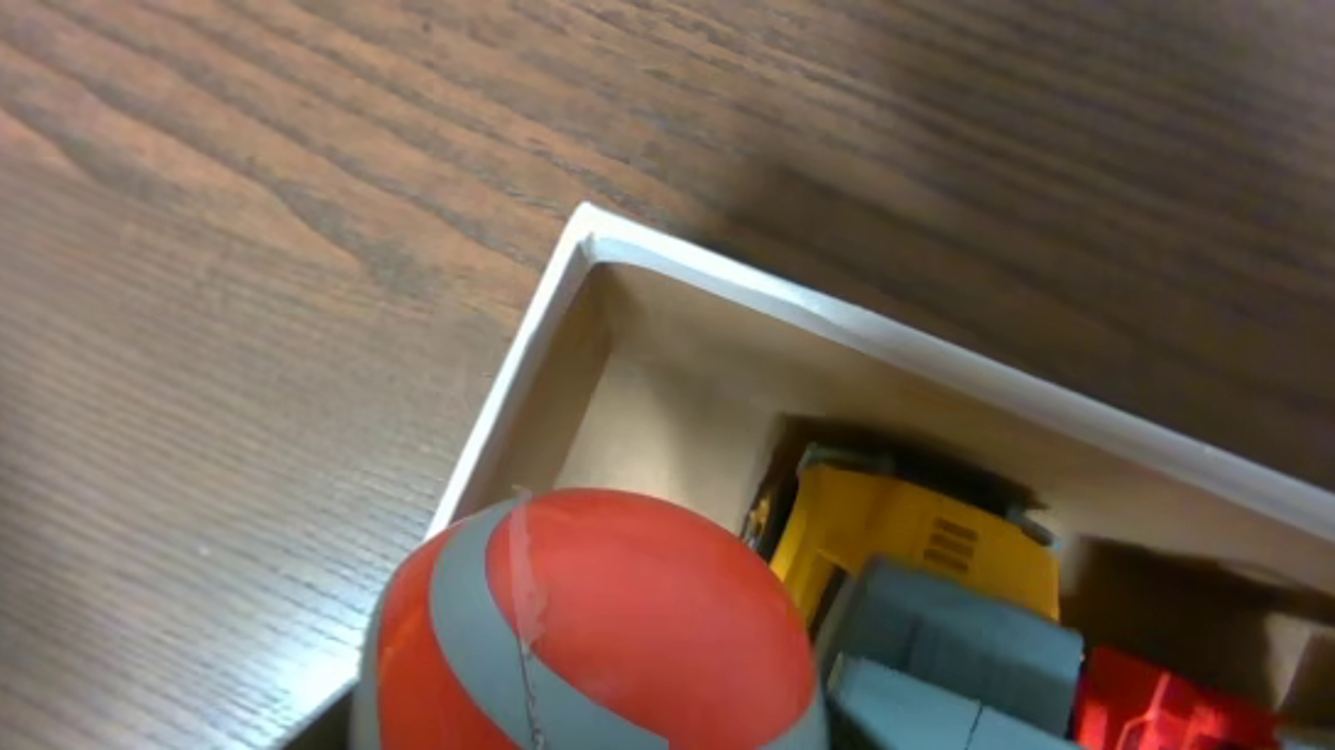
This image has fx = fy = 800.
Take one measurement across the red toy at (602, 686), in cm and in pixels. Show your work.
True size ≈ 4.0 cm
Endpoints: (358, 686), (814, 686)
Apparent size = 814 − 358 = 456 px
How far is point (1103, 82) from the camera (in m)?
0.197
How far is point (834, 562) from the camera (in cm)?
14.9
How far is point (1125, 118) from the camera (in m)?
0.196
